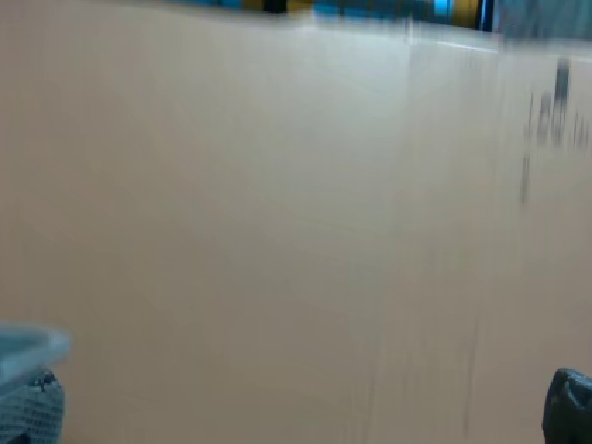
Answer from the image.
How far is point [365, 337] from where the picture was taken in cm?
Answer: 67
If I'm looking through this camera, how far away is point [150, 440] in cm?
Answer: 65
distance from camera to point [210, 236] in cm?
Answer: 68
Kindly provide the distance between point [210, 236] and point [237, 23]. I need it in cm.
Answer: 33
Find the depth of point [165, 320]. I need it in cm.
Answer: 67
How far is point [237, 23] from me, looking through this camera in cm?
Answer: 71
